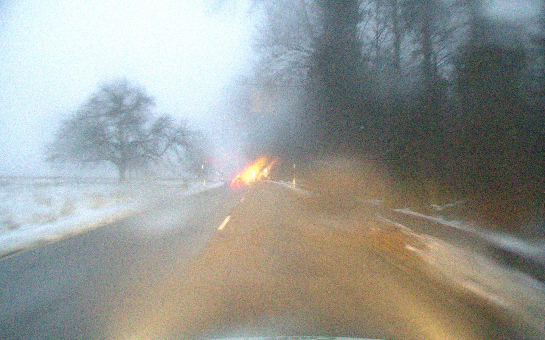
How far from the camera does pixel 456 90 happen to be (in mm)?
13915

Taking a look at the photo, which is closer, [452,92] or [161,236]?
[161,236]

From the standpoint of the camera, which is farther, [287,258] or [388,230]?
[388,230]

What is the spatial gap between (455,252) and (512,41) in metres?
5.35

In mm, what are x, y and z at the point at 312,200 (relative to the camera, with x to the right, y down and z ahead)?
(1961, 1784, 25575)

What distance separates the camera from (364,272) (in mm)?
7316

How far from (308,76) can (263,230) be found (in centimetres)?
1447

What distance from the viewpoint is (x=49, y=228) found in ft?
41.2

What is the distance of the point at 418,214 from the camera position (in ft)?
56.9

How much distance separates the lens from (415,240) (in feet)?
32.8

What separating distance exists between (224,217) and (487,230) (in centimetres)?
807

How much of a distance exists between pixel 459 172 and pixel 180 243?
1298 centimetres

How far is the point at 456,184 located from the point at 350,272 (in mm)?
13062

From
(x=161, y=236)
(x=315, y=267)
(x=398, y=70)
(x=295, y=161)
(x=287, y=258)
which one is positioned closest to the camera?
(x=315, y=267)

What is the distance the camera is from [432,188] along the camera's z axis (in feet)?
61.6

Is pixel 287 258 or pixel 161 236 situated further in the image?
pixel 161 236

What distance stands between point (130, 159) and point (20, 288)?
40.3 meters

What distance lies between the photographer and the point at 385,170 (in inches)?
1065

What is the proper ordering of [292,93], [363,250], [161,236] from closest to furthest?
1. [363,250]
2. [161,236]
3. [292,93]

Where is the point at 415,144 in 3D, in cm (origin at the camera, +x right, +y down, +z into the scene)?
(570, -90, 1887)

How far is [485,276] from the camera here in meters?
6.49

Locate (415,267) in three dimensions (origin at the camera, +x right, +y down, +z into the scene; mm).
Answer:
(2346, 1614, 7751)

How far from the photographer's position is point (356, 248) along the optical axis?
372 inches
